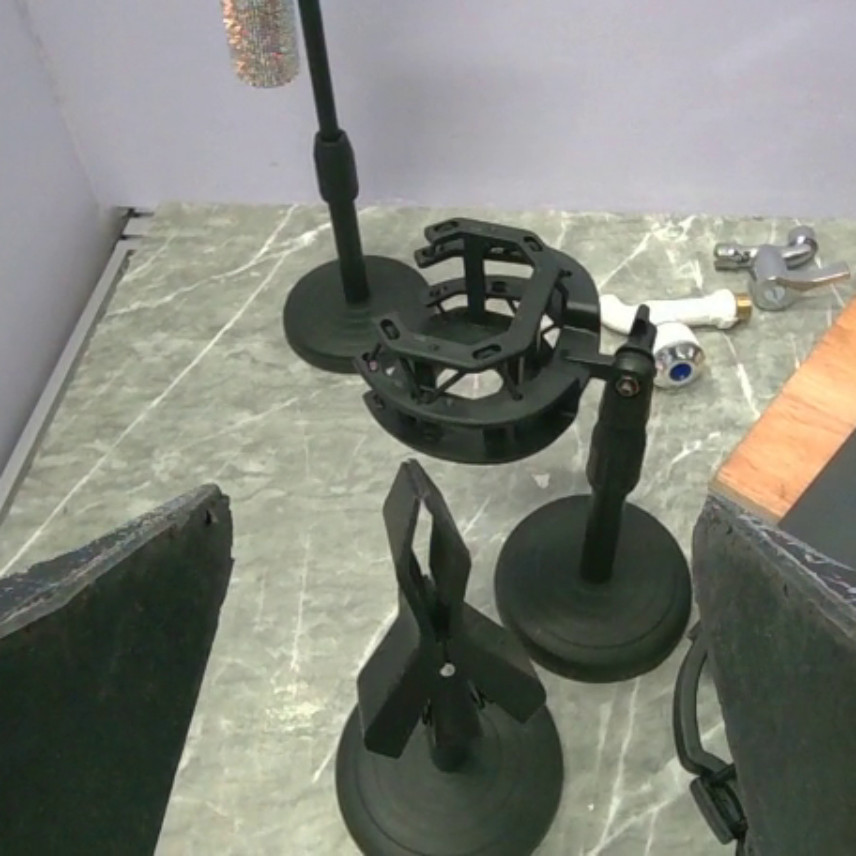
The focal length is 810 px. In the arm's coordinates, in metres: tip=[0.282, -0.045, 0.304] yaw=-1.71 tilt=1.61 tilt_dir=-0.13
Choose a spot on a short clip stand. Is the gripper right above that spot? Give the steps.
Short clip stand: pixel (455, 794)
Going straight down, the gripper lands at: (464, 696)
Offset right in the picture ≈ -0.006 m
Offset up in the picture ≈ 0.027 m (as if seen from straight overhead; perspective puts the point's pixel below the landing spot)
Picture right, in the arm's axes = (cos(yaw), sin(yaw)) = (cos(-1.71), sin(-1.71)) = (-0.139, -0.990)
Picture up, in the arm's axes = (-sin(yaw), cos(yaw)) = (0.990, -0.139)
Move = offset right × picture right + offset up × picture up = -0.006 × (-0.139, -0.990) + 0.027 × (0.990, -0.139) = (0.028, 0.002) m
Goal = tip + move = (0.282, -0.045) + (0.028, 0.002) = (0.310, -0.043) m
Distance to move = √(0.028² + 0.002²) = 0.028 m
Lined up (within 0.02 m)? 0.028 ≥ 0.02, so no
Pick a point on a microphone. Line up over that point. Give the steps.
Microphone: pixel (256, 0)
Going straight down, the gripper lands at: (464, 696)
Offset right in the picture ≈ -0.123 m
Offset up in the picture ≈ 0.353 m
Picture right, in the arm's axes = (cos(yaw), sin(yaw)) = (cos(-1.71), sin(-1.71)) = (-0.139, -0.990)
Picture up, in the arm's axes = (-sin(yaw), cos(yaw)) = (0.990, -0.139)
Move = offset right × picture right + offset up × picture up = -0.123 × (-0.139, -0.990) + 0.353 × (0.990, -0.139) = (0.367, 0.073) m
Goal = tip + move = (0.282, -0.045) + (0.367, 0.073) = (0.649, 0.028) m
Distance to move = √(0.367² + 0.073²) = 0.374 m
Lined up to begin with (within 0.02 m)? 0.374 ≥ 0.02, so no
